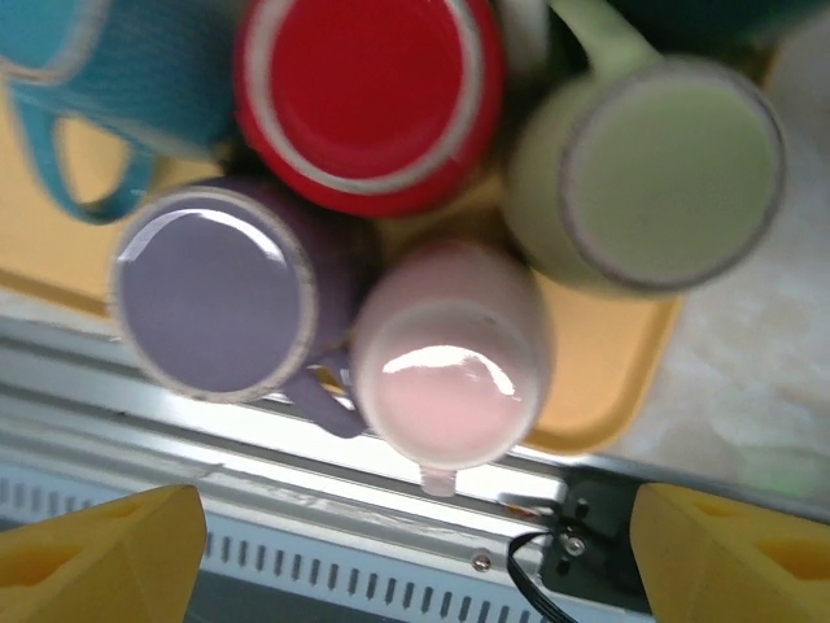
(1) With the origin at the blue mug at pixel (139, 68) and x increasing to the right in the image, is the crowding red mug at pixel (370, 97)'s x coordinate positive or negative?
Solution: positive
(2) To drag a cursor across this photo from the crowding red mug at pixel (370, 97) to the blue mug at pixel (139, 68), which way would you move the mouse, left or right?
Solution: left
